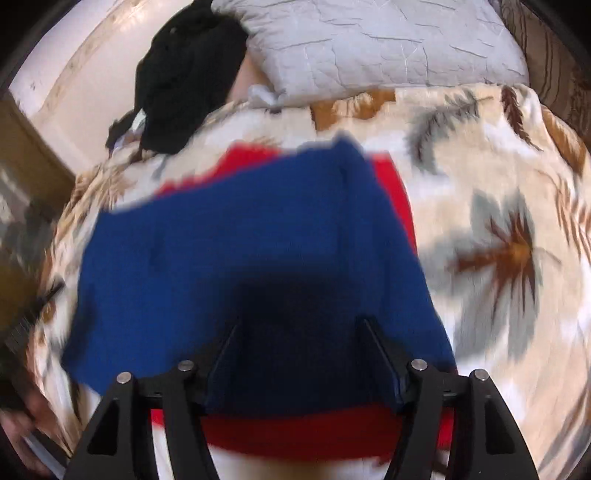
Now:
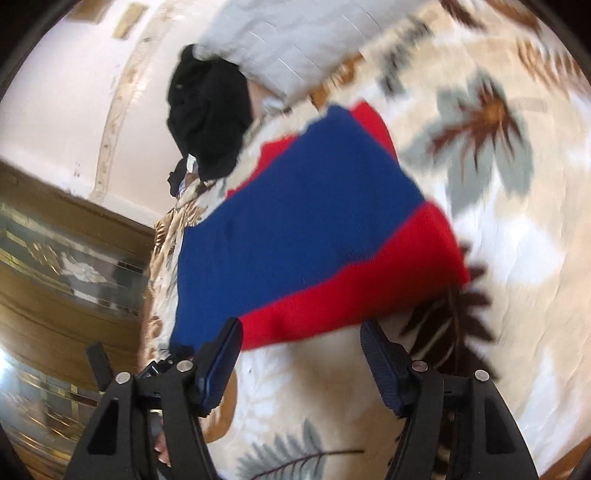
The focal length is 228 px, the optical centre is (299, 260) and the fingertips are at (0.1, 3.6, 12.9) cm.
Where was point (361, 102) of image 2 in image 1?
[384, 155]
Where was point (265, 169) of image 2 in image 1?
[228, 176]
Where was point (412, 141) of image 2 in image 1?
[433, 246]
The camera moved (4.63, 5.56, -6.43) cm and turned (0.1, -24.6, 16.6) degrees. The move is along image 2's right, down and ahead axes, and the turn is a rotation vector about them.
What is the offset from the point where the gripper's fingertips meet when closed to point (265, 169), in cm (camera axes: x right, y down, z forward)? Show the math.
Match in image 1: (228, 176)
Lens distortion: small
With the camera's turn undone = (228, 176) rotated by (-0.1, 24.6, -16.6) degrees = (307, 190)
Parallax in x = 307 - 265 = 42 px
Pixels from centre = 307 - 299 = 8 px
Depth = (focal length × move right - pixels from centre × move ahead) / parallax = (228 × 4.63 - 8 × (-6.43)) / 42 = (1055.64 - (-51.44)) / 42 = 1107.08 / 42 = 26.4 cm
Right of the camera ≈ -4.2 cm
Down from the camera ≈ -11.2 cm
From the fingertips = (right, down, depth) - fingertips = (-4.2, -11.2, 26.4) - (0.1, 3.6, 12.9) = (-4.3, -14.8, 13.5) cm
Would the fingertips close on that exact spot? no
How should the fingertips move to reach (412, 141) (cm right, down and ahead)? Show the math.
Match in image 1: (433, 246)
Lens distortion: significant, but it mostly cancels in the depth
With the camera's turn undone = (433, 246) rotated by (-0.1, 24.6, -16.6) degrees = (606, 165)
Parallax in x = 606 - 412 = 194 px
Pixels from centre = 606 - 299 = 307 px
Depth = (focal length × move right - pixels from centre × move ahead) / parallax = (228 × 4.63 - 307 × (-6.43)) / 194 = (1055.64 - (-1974.01)) / 194 = 3029.65 / 194 = 15.6 cm
Right of the camera ≈ 9.5 cm
Down from the camera ≈ -10.0 cm
From the fingertips = (right, down, depth) - fingertips = (9.5, -10.0, 15.6) - (0.1, 3.6, 12.9) = (9.4, -13.6, 2.7) cm
Would the fingertips close on that exact spot? no
